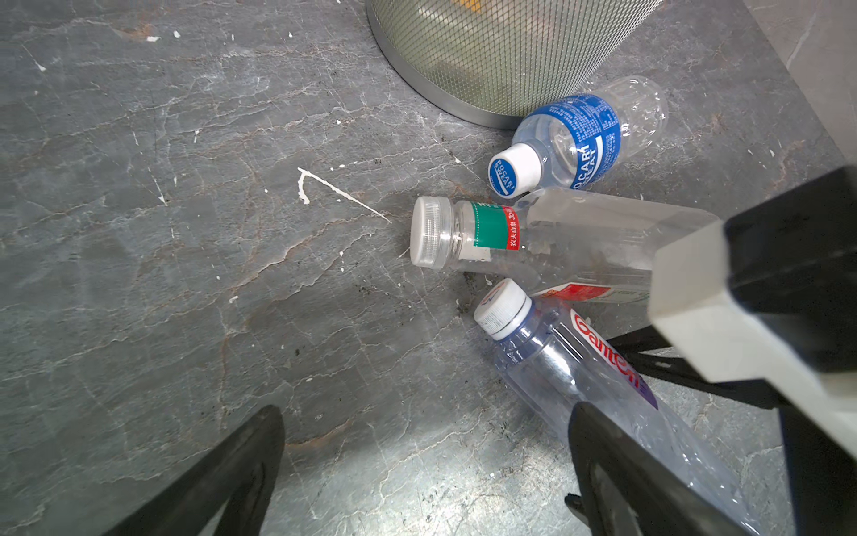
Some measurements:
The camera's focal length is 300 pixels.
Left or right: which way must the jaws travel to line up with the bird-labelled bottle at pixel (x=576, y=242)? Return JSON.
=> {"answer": "right"}
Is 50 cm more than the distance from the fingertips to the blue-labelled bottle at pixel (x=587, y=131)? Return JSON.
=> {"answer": true}
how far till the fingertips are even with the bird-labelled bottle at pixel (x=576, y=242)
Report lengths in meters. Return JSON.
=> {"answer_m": 0.096}
